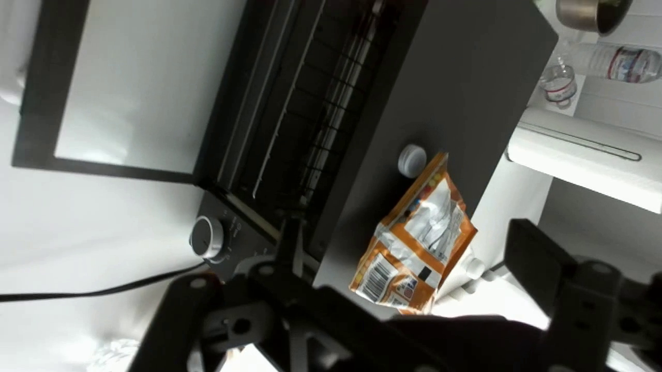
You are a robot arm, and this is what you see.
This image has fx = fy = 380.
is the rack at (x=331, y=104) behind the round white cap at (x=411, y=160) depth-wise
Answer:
yes
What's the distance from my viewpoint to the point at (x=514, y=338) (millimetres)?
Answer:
About 90 mm.
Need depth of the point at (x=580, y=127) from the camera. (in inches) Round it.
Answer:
Close to 27 in.
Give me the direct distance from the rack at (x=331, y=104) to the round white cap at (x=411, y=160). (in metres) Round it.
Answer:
Approximately 0.13 m.
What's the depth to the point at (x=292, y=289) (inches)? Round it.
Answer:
That's 4 in.
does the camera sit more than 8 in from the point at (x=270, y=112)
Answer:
yes
